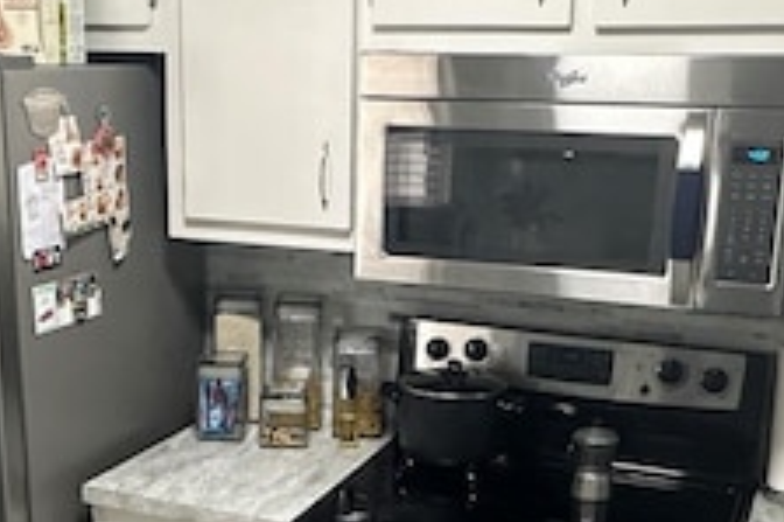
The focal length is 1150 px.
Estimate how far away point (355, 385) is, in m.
2.46
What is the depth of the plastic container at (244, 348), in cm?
255.3
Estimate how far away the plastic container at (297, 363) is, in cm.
258.0
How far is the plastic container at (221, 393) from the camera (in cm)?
244.7
